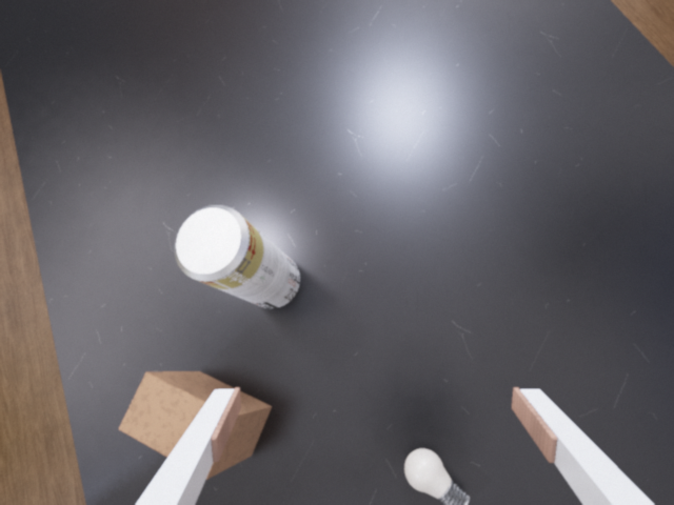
- How far are the bulb at pixel column 433, row 478 and the can at pixel column 235, row 258 from each other?
(A) 8.5 inches
(B) 4.8 inches
- A
- Taking the can at pixel column 235, row 258 as the reference, how far behind it is the spot at pixel column 202, row 197 in depth?
(A) 13.8 inches
(B) 6.8 inches
- B
- Find the distance between the spot at pixel column 653, row 364 and the camera.
(A) 25.5 inches
(B) 12.6 inches
- B
- Quick one: depth of the spot at pixel column 622, row 62?
(A) 31.2 inches
(B) 15.4 inches
- B
- What depth does the camera see the bulb at pixel column 433, row 478 at?
(A) 11.8 inches
(B) 23.9 inches
(C) 2.9 inches
(D) 5.9 inches
- A
